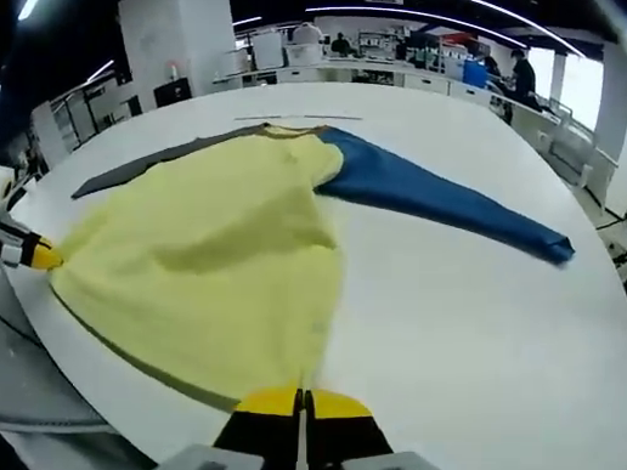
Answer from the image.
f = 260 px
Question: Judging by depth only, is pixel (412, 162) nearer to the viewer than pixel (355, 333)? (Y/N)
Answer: N

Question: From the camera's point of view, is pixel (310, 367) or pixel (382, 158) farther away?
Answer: pixel (382, 158)

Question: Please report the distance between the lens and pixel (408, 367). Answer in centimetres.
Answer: 12.7

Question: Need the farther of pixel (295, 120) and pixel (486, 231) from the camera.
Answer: pixel (295, 120)

